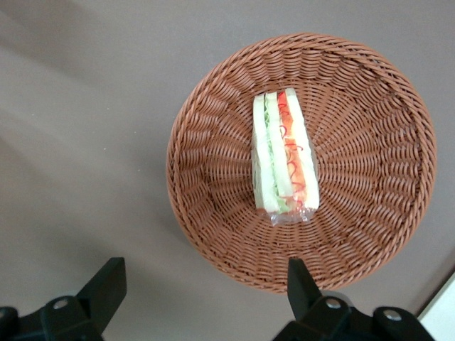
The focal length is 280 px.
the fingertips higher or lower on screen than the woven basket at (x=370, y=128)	Lower
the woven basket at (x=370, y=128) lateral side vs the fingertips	Right
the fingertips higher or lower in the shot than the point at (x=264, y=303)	Higher
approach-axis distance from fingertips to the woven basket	18.3 cm
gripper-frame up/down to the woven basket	Up 7.9 cm
